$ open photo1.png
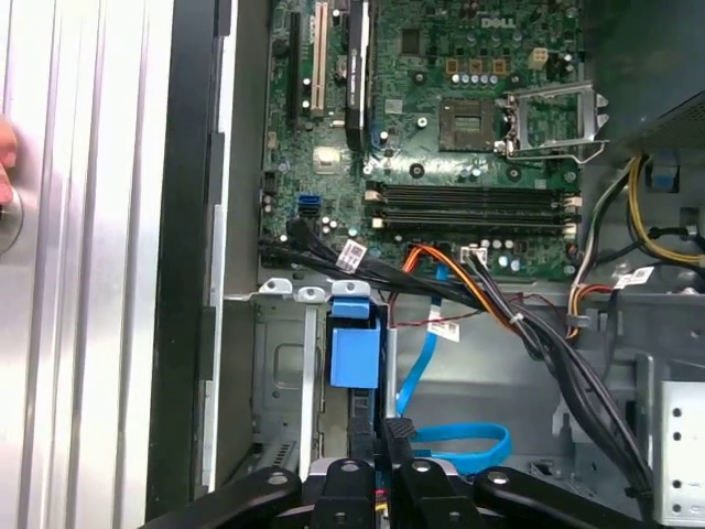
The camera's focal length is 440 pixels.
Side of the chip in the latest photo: right.
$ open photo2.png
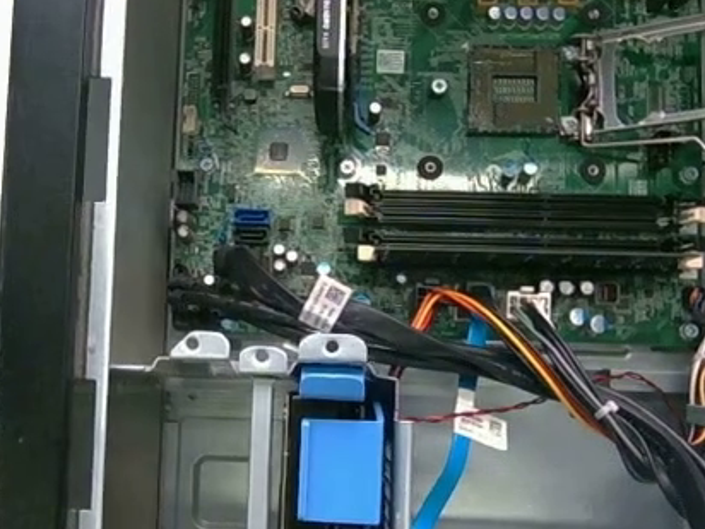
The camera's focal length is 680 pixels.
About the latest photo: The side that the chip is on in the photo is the right.
